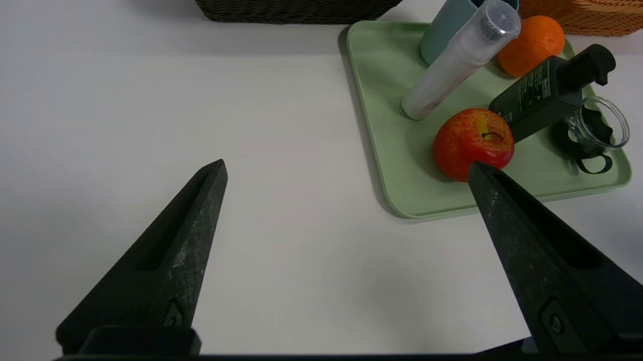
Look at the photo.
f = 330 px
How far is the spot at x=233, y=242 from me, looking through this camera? 0.309 meters
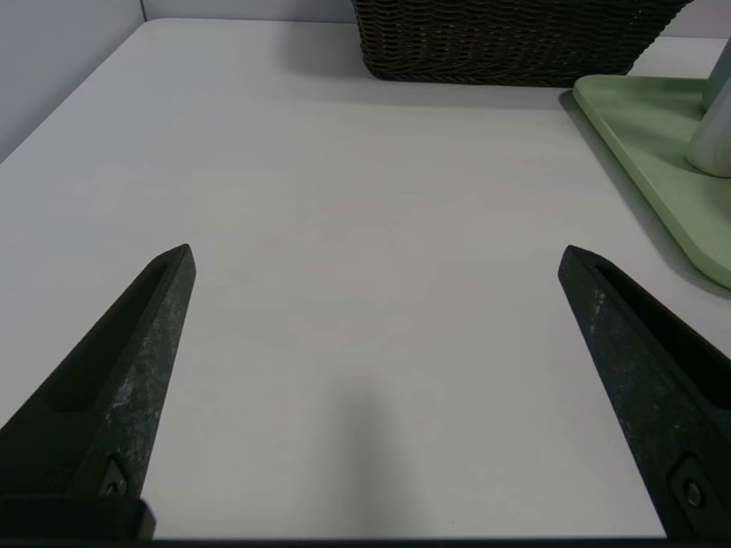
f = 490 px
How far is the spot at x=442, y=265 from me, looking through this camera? 0.272 meters
